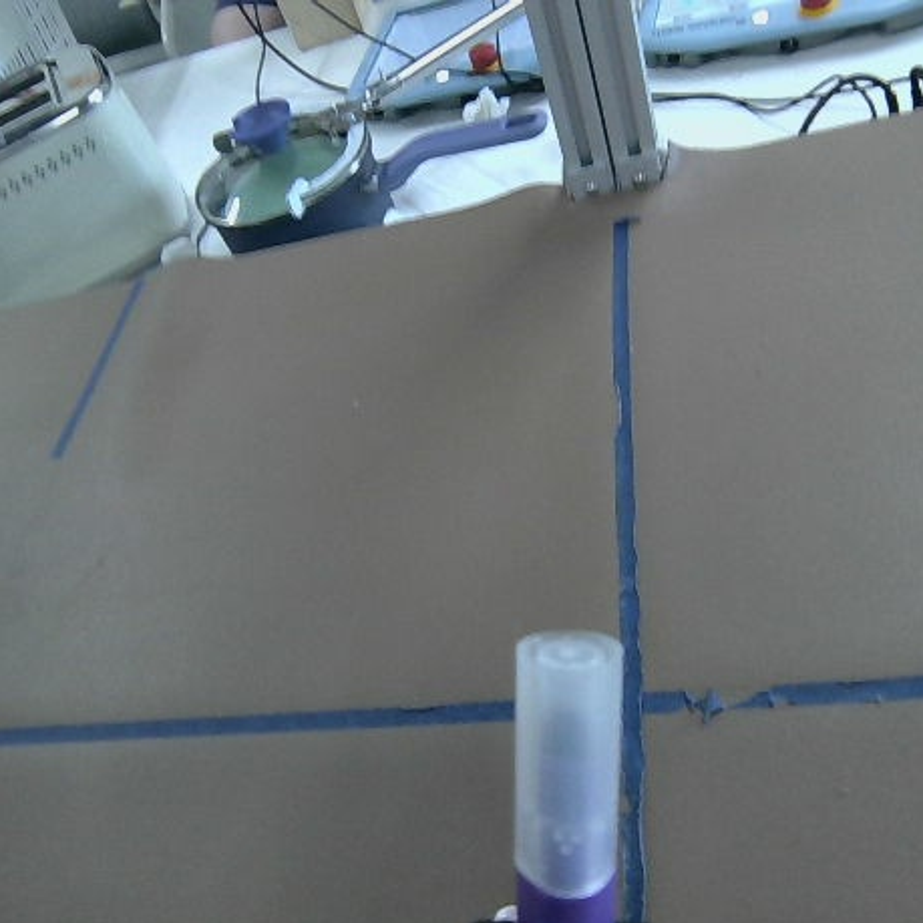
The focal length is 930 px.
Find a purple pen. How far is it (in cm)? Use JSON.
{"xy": [570, 672], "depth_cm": 13.6}
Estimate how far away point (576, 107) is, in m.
0.588
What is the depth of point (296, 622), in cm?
49.0
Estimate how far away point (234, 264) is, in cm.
73.9
